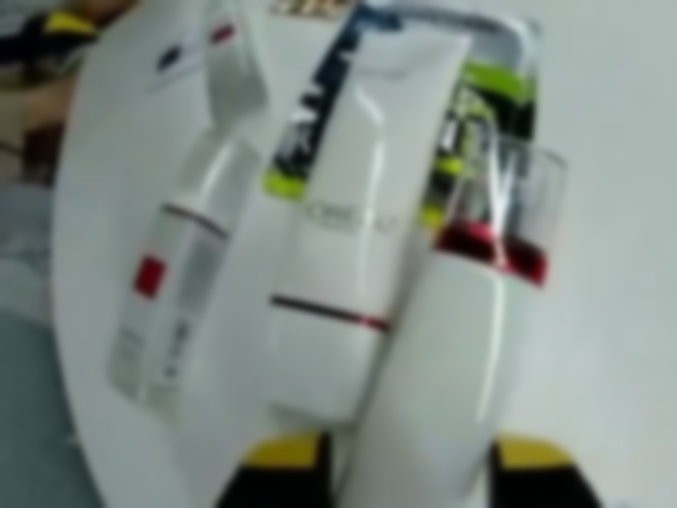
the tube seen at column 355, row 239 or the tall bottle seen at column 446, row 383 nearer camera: the tall bottle
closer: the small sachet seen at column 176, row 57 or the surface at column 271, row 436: the surface at column 271, row 436
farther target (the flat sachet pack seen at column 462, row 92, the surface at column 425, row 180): the flat sachet pack seen at column 462, row 92
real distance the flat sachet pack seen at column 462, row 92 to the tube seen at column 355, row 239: 10.1 centimetres
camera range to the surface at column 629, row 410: 9.7 centimetres
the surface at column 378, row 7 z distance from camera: 19.0 centimetres
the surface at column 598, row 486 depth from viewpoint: 9.0 centimetres
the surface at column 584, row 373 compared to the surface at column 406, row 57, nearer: the surface at column 584, row 373
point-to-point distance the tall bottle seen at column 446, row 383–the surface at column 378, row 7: 22.4 centimetres
